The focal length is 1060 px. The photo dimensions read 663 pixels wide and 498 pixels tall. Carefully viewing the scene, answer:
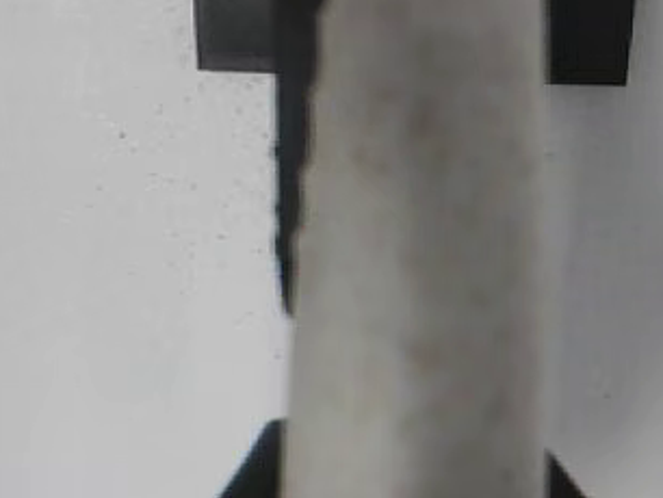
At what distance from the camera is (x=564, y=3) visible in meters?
0.185

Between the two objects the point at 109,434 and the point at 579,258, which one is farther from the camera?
the point at 109,434

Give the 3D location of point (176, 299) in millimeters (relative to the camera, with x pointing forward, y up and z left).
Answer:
(217, -10, 31)

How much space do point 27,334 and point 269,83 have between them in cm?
7.4

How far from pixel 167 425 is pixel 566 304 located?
0.088 m

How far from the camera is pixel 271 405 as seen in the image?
0.735ft

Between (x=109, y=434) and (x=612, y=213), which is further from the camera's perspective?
(x=109, y=434)

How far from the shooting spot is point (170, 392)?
22.5cm

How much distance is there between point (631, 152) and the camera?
0.650 ft

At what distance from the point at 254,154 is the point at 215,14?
0.090ft

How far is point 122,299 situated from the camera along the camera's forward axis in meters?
0.218

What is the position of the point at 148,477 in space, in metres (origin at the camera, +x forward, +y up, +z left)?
(0.233, -0.050, 0.040)

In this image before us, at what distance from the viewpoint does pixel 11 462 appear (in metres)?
0.234

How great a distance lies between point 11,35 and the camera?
20.1 centimetres

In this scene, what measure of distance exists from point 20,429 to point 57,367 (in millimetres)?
18

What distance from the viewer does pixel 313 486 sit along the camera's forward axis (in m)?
0.078

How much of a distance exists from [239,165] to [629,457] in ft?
0.336

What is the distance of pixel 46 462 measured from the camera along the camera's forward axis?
234 millimetres

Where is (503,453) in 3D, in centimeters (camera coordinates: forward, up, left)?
(7.5, -1.5, -1.2)

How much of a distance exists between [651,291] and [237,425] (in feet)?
0.297
